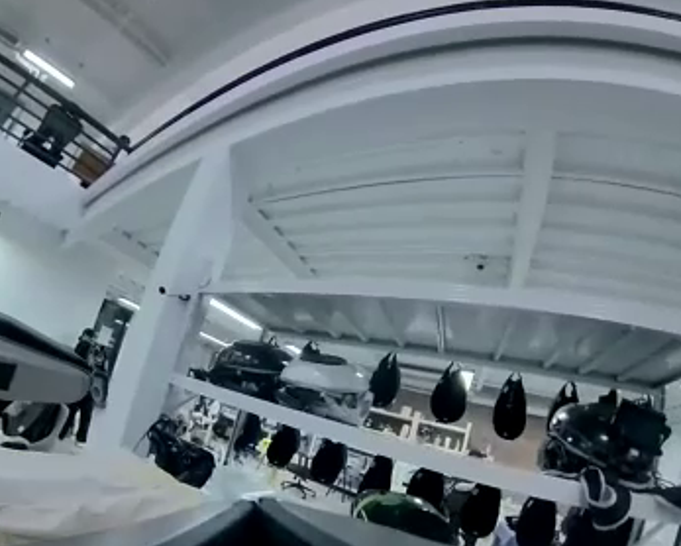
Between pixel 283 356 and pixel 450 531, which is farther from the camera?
pixel 283 356

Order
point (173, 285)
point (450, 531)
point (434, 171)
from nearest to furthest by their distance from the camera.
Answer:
point (450, 531) < point (173, 285) < point (434, 171)

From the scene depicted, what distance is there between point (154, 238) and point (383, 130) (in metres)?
2.98

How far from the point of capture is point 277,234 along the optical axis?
267.6 cm

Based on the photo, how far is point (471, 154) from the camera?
1.64 m

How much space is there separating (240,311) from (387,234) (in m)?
1.38

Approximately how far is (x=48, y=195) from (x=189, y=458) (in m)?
3.38

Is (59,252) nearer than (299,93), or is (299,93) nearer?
(299,93)

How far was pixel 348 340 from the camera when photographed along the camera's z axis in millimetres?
1483

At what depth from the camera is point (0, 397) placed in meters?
0.09

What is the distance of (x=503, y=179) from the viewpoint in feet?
5.63

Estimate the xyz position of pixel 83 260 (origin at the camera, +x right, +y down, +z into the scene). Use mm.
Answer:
(-3677, -417, 3408)

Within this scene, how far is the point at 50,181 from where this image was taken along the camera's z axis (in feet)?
7.56

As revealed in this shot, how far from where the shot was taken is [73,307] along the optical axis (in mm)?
3190

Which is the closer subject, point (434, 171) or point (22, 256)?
point (434, 171)

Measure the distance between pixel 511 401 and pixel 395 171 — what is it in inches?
54.67

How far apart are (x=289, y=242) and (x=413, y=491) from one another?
7.471 ft

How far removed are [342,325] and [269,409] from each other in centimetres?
60.1

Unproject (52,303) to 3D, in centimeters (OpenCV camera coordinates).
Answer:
(-389.6, 16.6, 289.8)

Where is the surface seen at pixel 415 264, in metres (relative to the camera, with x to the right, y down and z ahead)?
(0.642, -0.085, 2.670)

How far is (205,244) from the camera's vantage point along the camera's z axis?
1.36 m

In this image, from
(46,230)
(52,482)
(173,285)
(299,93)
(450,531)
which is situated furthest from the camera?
(46,230)

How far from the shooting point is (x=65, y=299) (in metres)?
3.10
